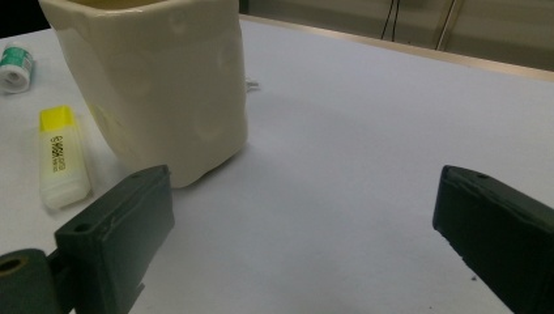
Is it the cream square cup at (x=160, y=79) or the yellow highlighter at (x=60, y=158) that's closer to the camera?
the cream square cup

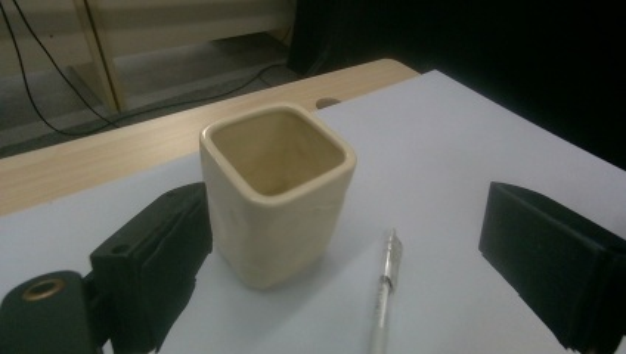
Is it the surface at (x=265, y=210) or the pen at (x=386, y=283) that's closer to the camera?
the surface at (x=265, y=210)

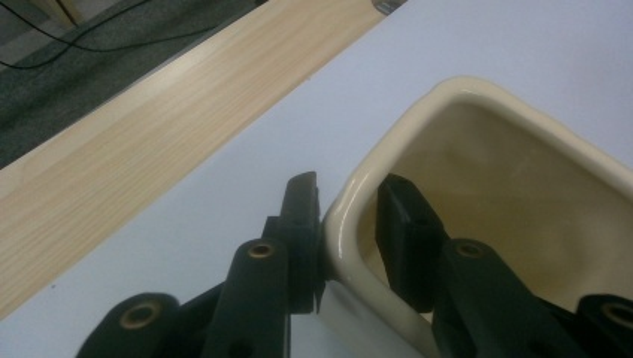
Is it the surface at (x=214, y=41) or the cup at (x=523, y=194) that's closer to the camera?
the cup at (x=523, y=194)

